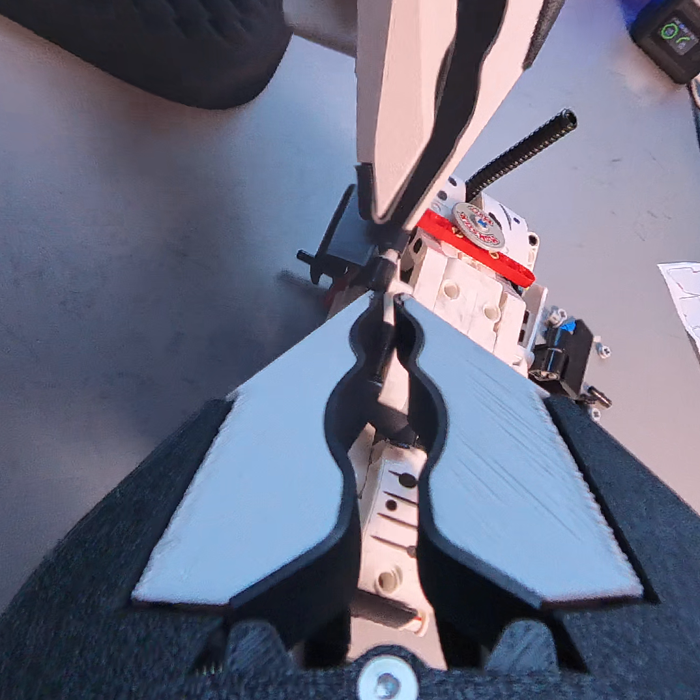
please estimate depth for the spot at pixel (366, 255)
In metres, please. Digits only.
0.158
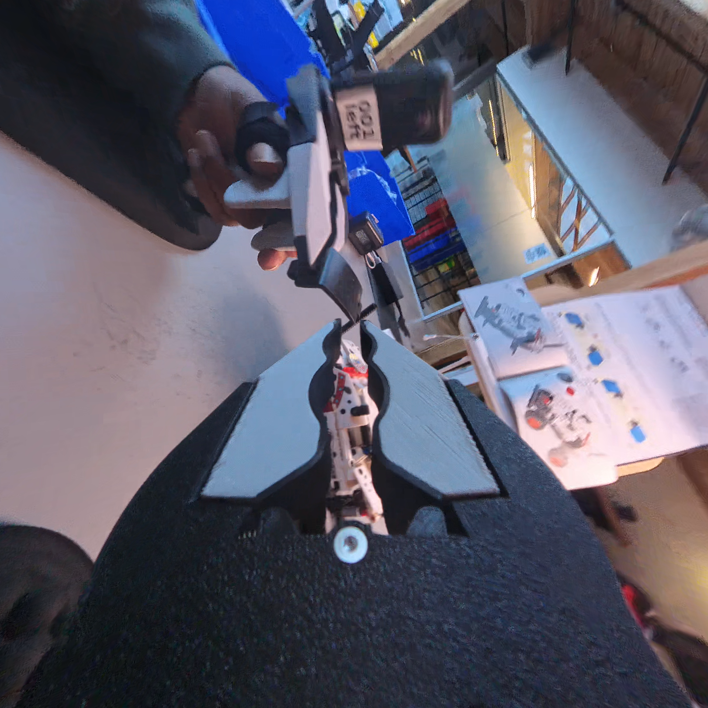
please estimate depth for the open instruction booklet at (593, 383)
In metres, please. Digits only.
0.500
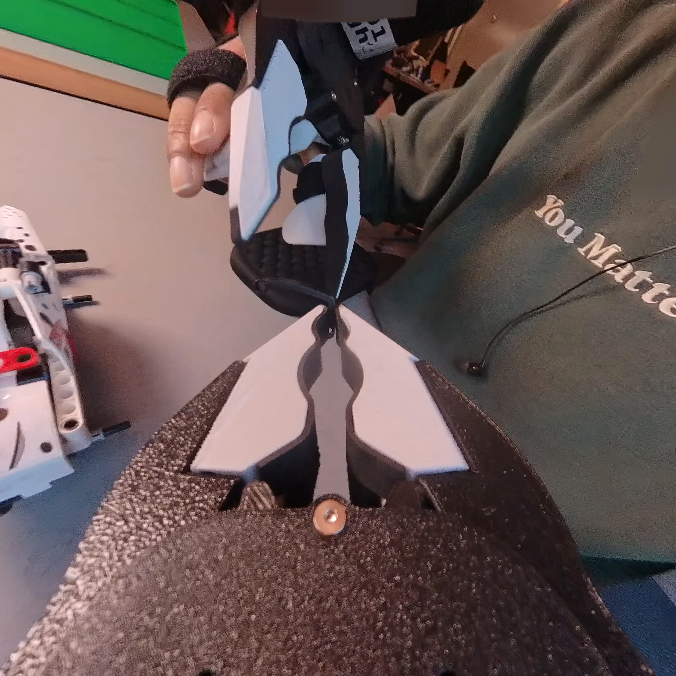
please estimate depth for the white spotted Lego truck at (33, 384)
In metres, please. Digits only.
0.113
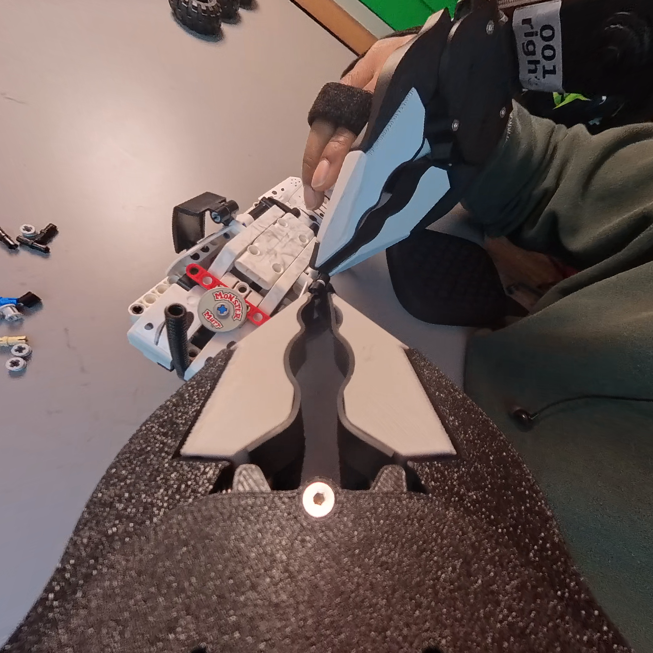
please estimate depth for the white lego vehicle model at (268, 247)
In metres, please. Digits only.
0.160
